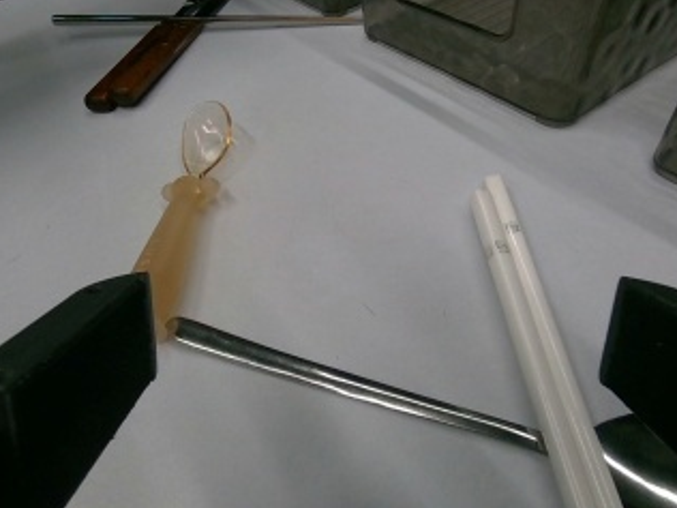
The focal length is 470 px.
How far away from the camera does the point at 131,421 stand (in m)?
0.147

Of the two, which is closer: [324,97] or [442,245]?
[442,245]

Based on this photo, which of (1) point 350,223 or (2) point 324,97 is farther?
(2) point 324,97

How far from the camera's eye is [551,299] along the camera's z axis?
0.158 meters

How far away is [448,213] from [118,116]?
206mm

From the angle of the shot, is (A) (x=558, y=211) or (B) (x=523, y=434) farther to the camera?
(A) (x=558, y=211)

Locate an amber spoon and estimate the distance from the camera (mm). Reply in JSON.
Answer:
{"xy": [181, 215], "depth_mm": 193}

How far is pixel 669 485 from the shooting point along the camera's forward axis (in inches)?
4.51

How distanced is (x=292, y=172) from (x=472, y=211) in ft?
0.275

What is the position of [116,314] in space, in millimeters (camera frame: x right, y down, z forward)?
(-36, 10, 75)

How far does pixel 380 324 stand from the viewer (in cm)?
15.9

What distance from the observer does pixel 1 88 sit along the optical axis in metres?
0.320

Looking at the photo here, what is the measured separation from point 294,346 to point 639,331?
10.3 cm

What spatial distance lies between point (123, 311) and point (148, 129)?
0.211 metres

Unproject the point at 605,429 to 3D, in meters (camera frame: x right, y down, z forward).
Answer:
(0.072, 0.047, 0.126)

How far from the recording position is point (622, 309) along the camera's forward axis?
8.8 cm

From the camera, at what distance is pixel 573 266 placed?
0.165 meters

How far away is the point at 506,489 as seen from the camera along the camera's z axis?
12.1cm

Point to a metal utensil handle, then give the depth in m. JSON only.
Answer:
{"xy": [348, 384], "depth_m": 0.146}
